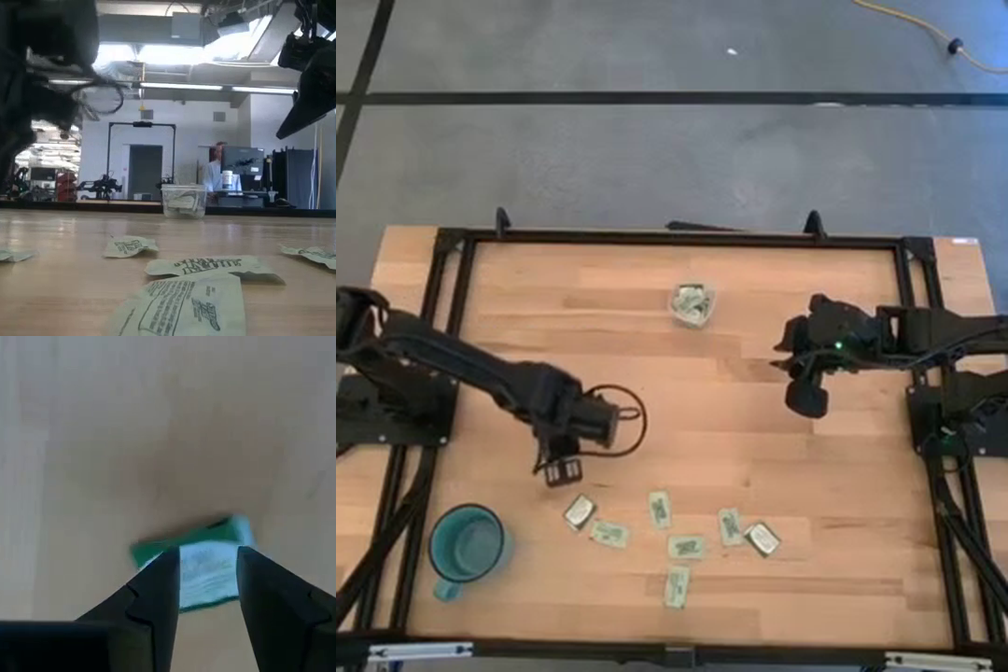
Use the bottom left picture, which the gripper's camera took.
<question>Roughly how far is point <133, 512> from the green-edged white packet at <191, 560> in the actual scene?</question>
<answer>My estimate is 3.2 cm.</answer>
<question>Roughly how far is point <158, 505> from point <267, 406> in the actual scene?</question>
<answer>My estimate is 6.0 cm.</answer>
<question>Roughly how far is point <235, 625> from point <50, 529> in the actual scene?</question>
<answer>My estimate is 10.1 cm.</answer>
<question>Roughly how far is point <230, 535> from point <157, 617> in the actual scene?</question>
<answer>My estimate is 7.0 cm.</answer>
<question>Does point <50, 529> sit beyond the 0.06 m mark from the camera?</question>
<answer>yes</answer>
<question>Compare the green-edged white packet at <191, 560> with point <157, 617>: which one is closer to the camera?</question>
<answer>Point <157, 617> is closer.</answer>
